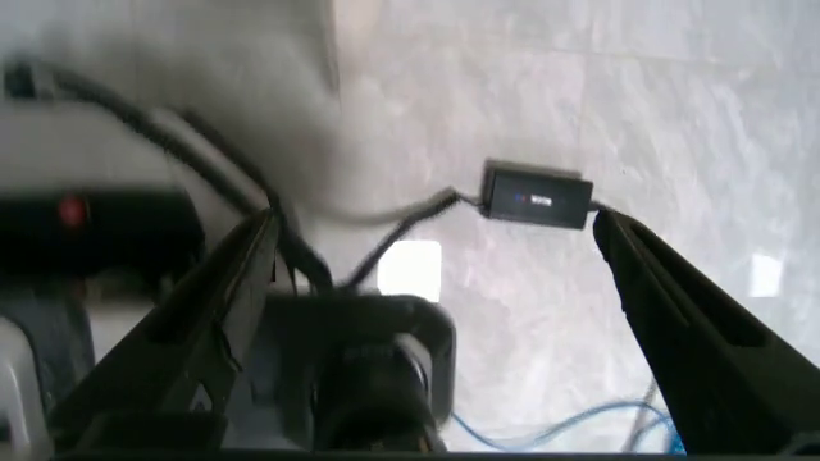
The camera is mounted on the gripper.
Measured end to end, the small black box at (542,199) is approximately 21.5 centimeters.
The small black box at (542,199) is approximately 9.9 centimeters in width.
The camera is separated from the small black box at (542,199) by 81.9 centimeters.
